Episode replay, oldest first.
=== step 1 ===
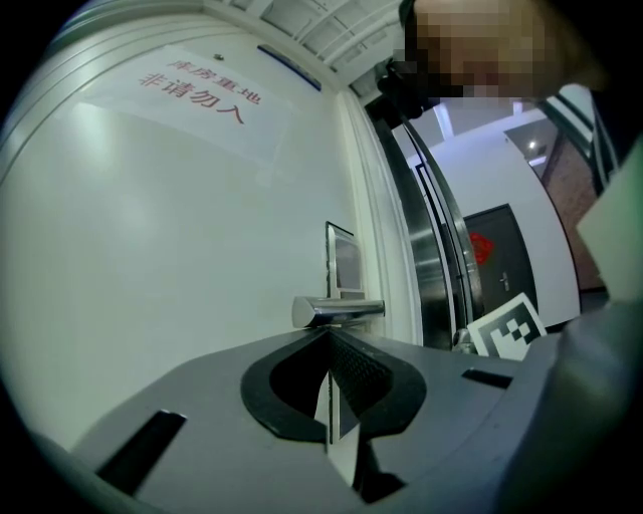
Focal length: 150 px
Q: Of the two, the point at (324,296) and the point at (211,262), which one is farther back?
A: point at (324,296)
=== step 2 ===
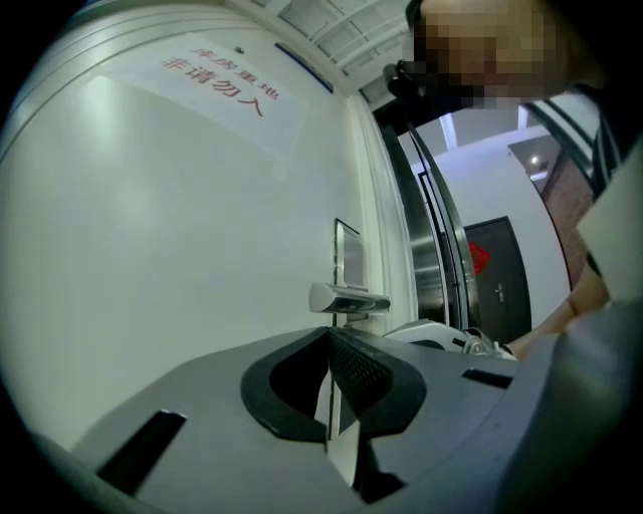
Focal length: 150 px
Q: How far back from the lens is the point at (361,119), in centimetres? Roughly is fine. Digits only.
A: 46
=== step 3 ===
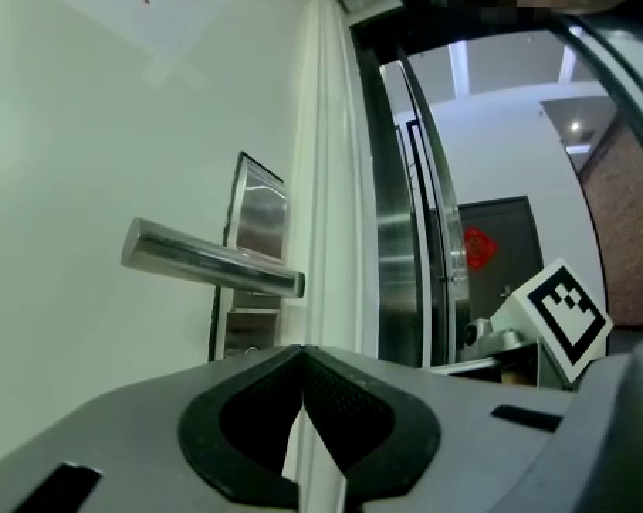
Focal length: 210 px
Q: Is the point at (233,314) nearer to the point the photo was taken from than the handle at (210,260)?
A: nope
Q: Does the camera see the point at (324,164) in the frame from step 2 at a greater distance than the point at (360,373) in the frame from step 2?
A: yep
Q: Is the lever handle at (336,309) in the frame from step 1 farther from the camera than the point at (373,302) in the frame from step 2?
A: nope
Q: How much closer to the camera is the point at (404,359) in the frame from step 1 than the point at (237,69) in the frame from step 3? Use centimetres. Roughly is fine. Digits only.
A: 13
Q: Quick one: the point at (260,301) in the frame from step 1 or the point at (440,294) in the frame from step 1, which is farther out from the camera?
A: point at (440,294) in the frame from step 1
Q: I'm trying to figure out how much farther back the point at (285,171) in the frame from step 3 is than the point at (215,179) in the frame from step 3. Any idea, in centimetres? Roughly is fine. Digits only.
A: 9
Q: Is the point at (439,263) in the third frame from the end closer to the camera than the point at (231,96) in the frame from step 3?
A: nope
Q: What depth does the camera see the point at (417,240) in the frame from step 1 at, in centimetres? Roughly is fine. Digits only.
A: 50
